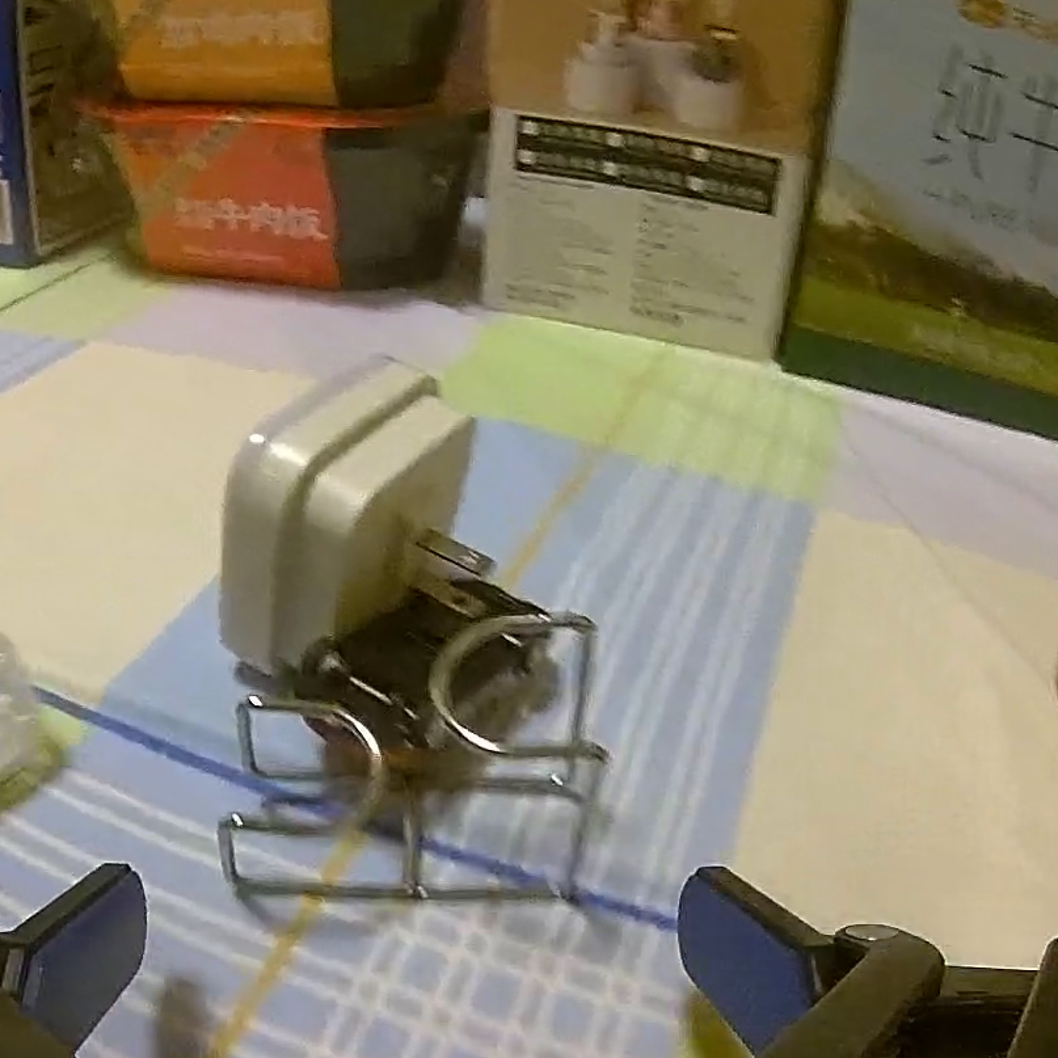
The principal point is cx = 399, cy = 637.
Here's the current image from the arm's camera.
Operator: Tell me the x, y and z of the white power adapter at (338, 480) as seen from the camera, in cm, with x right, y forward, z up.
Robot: (-1.3, 19.2, 3.3)
